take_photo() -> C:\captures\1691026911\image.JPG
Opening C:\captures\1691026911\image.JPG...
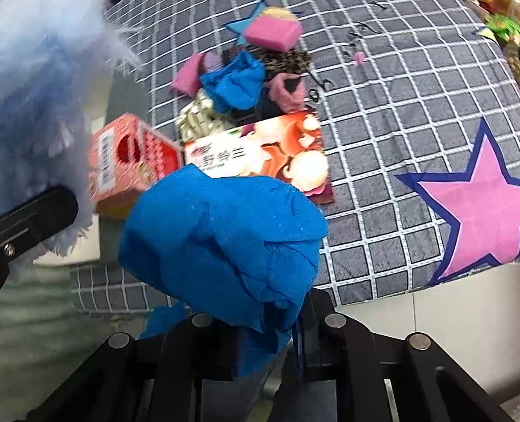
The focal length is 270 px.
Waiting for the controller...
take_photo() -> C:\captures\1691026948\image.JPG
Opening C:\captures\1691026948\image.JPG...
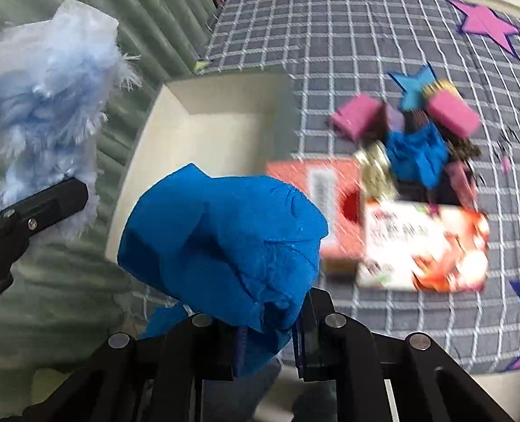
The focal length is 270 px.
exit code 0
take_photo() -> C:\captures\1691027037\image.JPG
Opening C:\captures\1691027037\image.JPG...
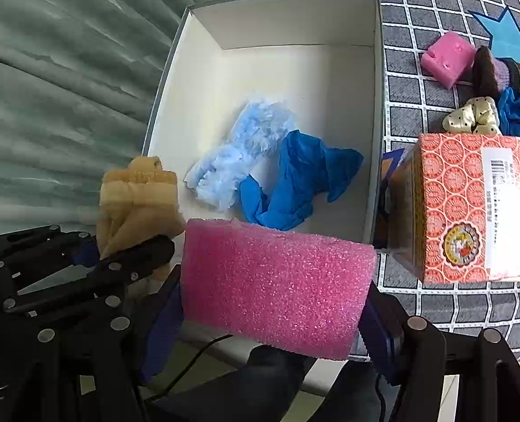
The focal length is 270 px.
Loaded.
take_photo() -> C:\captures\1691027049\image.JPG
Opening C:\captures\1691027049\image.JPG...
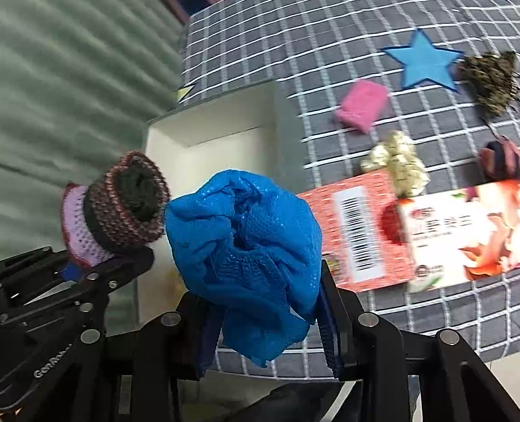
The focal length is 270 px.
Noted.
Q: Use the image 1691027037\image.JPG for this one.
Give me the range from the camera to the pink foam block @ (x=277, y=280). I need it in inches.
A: 3.4
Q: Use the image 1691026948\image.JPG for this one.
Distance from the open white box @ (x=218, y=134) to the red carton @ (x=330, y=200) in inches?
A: 10.9
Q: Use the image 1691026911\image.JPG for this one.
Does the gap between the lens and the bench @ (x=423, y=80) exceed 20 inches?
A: no
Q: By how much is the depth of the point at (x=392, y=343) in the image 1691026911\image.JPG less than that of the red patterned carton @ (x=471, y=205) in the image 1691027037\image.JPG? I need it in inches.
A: 1.3
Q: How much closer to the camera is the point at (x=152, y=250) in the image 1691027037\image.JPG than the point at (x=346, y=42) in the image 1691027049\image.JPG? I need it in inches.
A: 8.3
